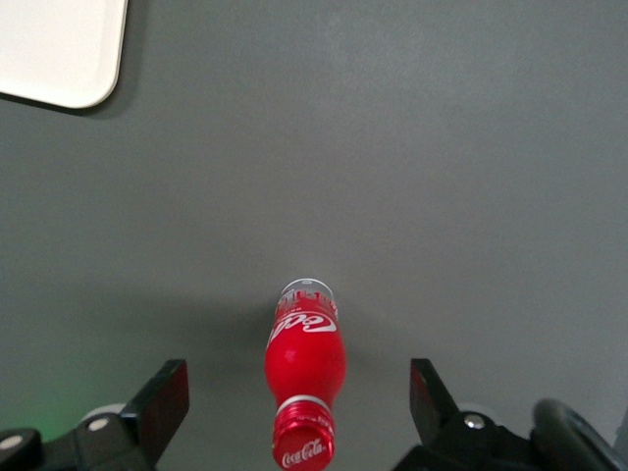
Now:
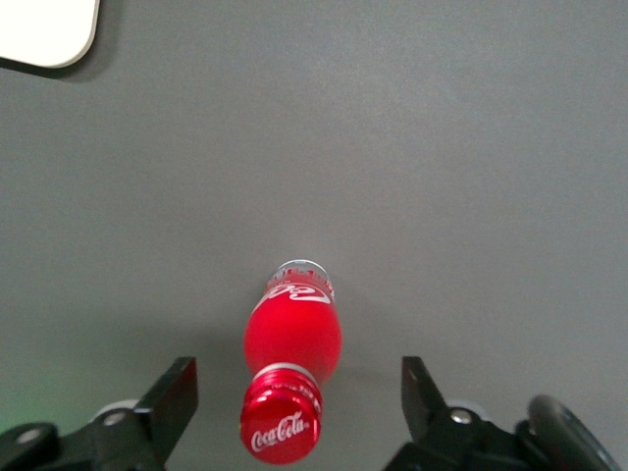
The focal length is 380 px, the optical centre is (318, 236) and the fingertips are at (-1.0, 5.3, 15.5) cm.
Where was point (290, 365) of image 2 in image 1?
[307, 397]
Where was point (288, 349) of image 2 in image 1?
[305, 381]
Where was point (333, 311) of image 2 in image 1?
[339, 337]
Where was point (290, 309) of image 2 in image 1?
[304, 342]
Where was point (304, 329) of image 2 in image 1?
[317, 360]
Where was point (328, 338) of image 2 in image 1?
[336, 365]
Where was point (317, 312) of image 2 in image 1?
[326, 342]
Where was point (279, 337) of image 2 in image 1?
[296, 369]
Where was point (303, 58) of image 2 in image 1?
[309, 98]
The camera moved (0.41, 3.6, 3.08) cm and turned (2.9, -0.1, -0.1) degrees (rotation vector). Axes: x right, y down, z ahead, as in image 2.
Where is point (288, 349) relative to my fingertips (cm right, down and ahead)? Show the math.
Match in image 1: (305, 381)
Lens distortion: small
With the camera's turn undone = (305, 381) rotated by (-2.9, 0.1, 0.1) degrees = (305, 403)
Shift in y = 403 - 349 = 54 px
Pixels from centre = 403 - 236 = 167 px
Depth = (focal length * move down - pixels from centre * move ahead) / shift = (380 * 3.6 - 167 * 3.08) / 54 = (1368 - 514.36) / 54 = 853.64 / 54 = 15.8 cm
Right of the camera = (x - centre x) * depth / focal length = (288 - 318) * 15.8 / 380 = -1.2 cm
Down from the camera = (y - centre y) * depth / focal length = (349 - 236) * 15.8 / 380 = 4.7 cm
From the fingertips = (right, down, depth) - fingertips = (-1.2, 4.7, 15.8) - (-1.0, 5.3, 15.5) = (-0.2, -0.6, 0.3) cm
Would closing now pinch that exact spot? yes
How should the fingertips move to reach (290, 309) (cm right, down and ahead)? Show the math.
Match in image 1: (304, 342)
Lens distortion: small
With the camera's turn undone = (304, 342) rotated by (-2.9, 0.1, 0.1) degrees = (304, 363)
Shift in y = 363 - 309 = 54 px
Pixels from centre = 363 - 236 = 127 px
Depth = (focal length * move down - pixels from centre * move ahead) / shift = (380 * 3.6 - 127 * 3.08) / 54 = (1368 - 391.16) / 54 = 976.84 / 54 = 18.1 cm
Right of the camera = (x - centre x) * depth / focal length = (290 - 318) * 18.1 / 380 = -1.3 cm
Down from the camera = (y - centre y) * depth / focal length = (309 - 236) * 18.1 / 380 = 3.5 cm
From the fingertips = (right, down, depth) - fingertips = (-1.3, 3.5, 18.1) - (-1.0, 5.3, 15.5) = (-0.3, -1.8, 2.6) cm
Would closing now pinch that exact spot? no
